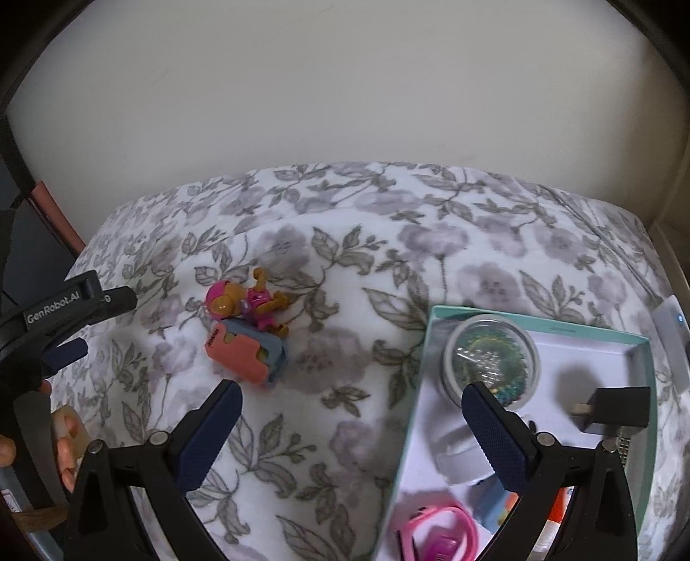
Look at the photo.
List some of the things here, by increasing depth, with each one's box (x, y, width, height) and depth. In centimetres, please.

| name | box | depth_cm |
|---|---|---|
| white plastic device | [435, 415, 97, 71] | 13.4 |
| round clear container | [441, 314, 99, 97] | 15.7 |
| pink toy figurine | [205, 268, 84, 70] | 21.0 |

